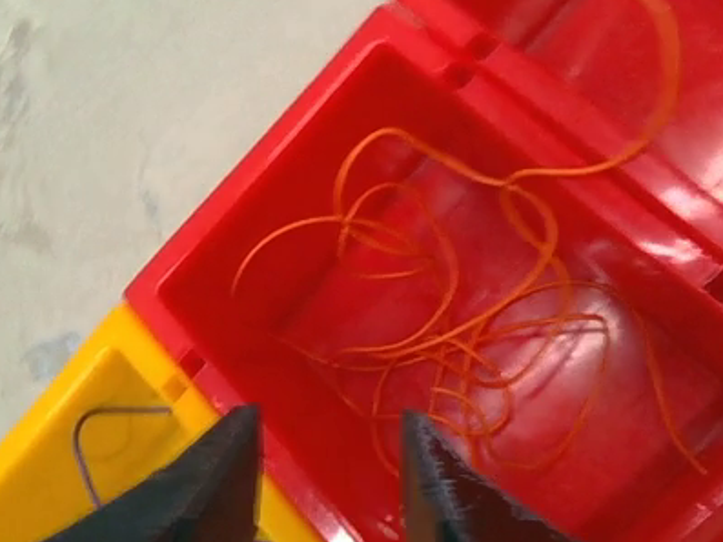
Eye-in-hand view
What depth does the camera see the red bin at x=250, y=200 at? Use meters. Its depth is about 0.215 meters.
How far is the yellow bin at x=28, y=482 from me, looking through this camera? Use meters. Roughly 0.228 meters from the viewpoint.
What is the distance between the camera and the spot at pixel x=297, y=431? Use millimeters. I'd say 207 millimeters.
